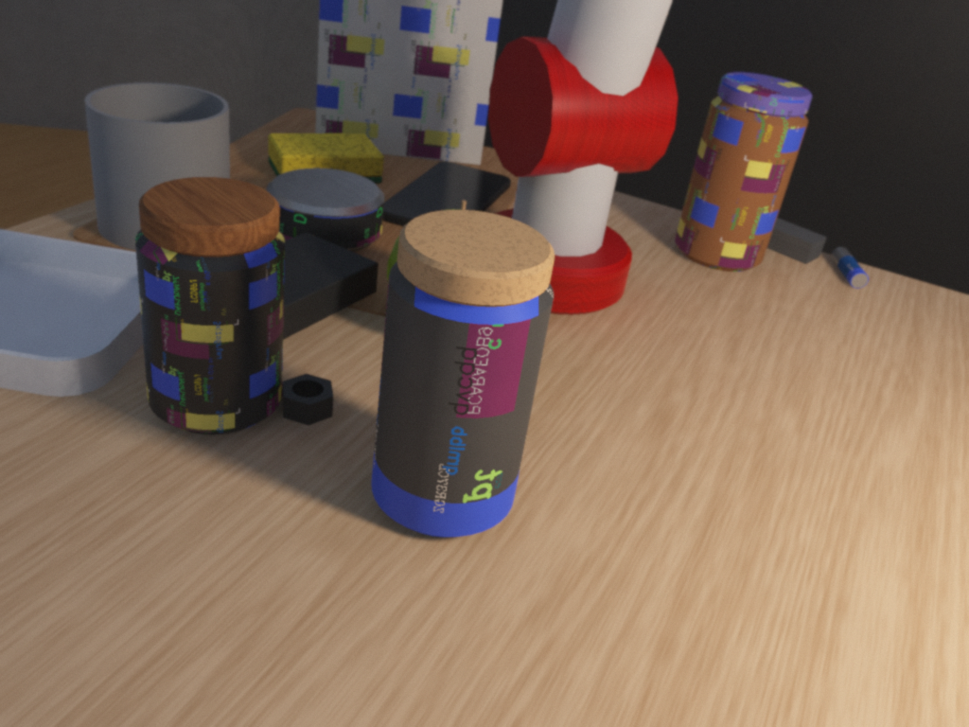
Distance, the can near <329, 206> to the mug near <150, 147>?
approximately 121 millimetres
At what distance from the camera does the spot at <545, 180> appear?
approximately 581 millimetres
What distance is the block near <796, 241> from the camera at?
approximately 741 millimetres
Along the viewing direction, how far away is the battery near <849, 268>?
approximately 716 millimetres
